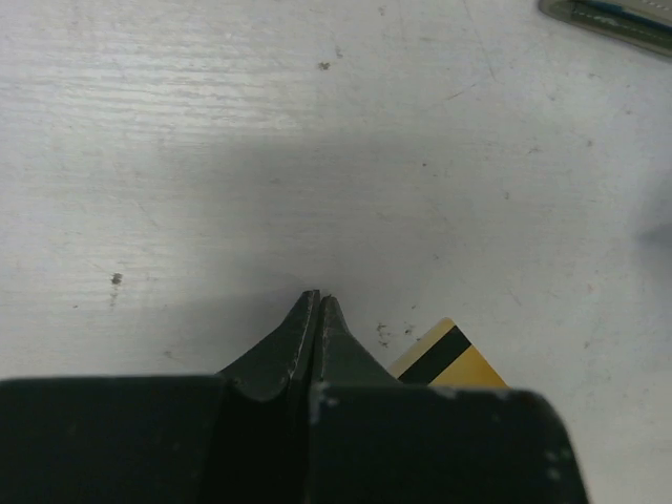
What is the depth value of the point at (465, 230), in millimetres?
The range from the camera to the point at (465, 230) is 159 millimetres.
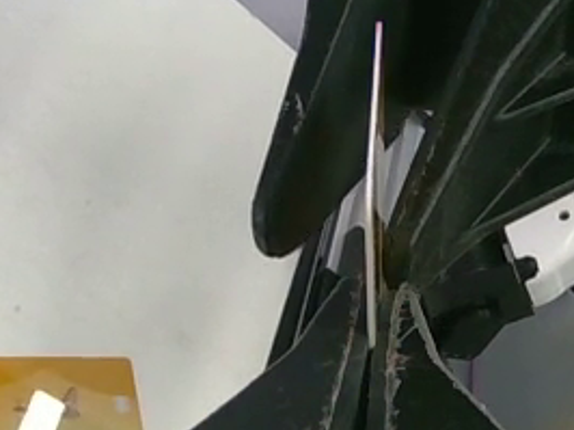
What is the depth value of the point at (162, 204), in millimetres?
The range from the camera to the point at (162, 204) is 560 millimetres.
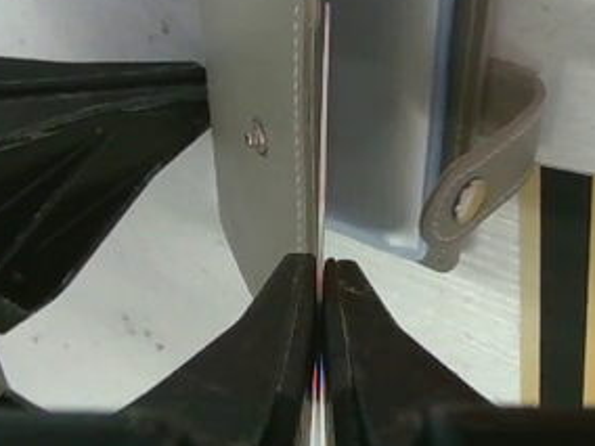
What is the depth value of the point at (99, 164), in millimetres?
The range from the camera to the point at (99, 164) is 224 millimetres.
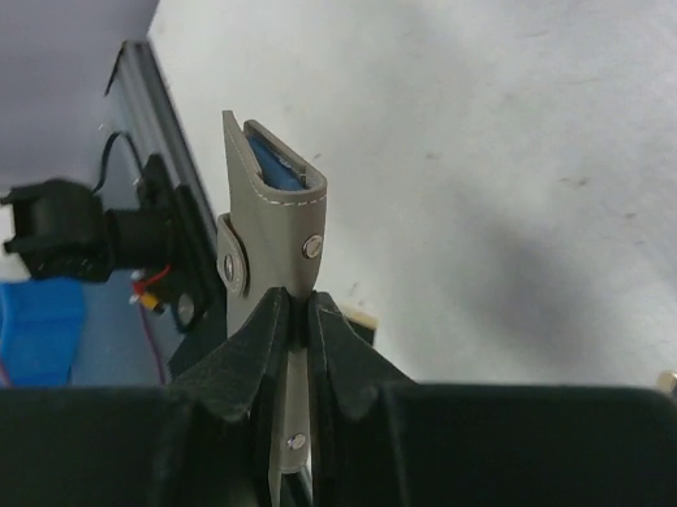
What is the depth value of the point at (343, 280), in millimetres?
The range from the camera to the point at (343, 280) is 341 millimetres.
